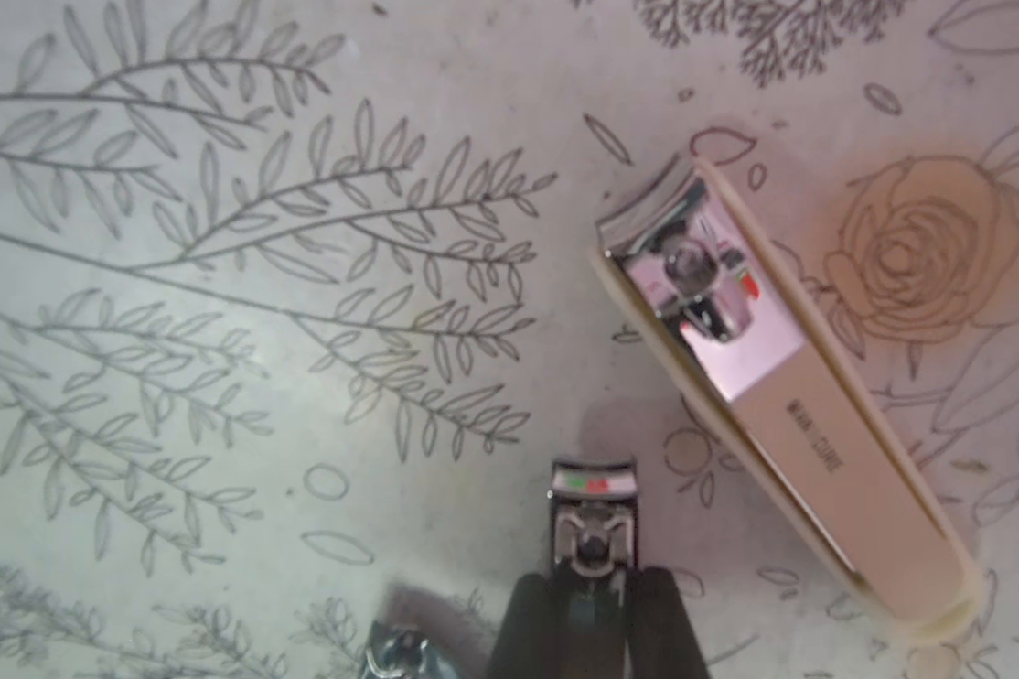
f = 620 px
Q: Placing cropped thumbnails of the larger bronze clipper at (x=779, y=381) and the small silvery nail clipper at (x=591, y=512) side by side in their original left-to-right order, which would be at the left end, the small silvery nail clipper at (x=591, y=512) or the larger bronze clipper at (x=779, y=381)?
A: the small silvery nail clipper
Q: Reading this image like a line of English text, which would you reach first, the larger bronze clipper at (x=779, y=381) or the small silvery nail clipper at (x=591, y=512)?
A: the small silvery nail clipper
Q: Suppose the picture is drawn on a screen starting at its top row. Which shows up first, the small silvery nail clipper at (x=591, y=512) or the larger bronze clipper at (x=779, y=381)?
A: the larger bronze clipper
